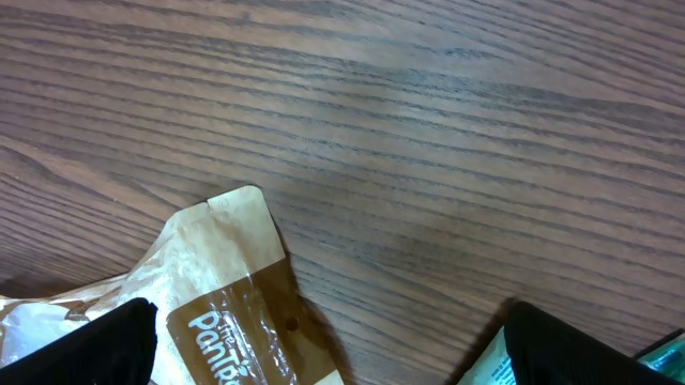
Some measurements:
Operator: Euclidean distance, fingertips → the packet @ x=239, y=338 (cm)?
Robot: 9.8cm
